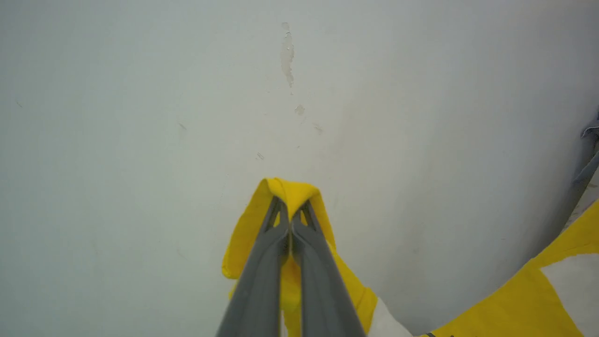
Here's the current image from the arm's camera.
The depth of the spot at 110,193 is 343 mm.
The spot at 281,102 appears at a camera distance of 380 mm.
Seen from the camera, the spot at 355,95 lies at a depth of 412 mm.
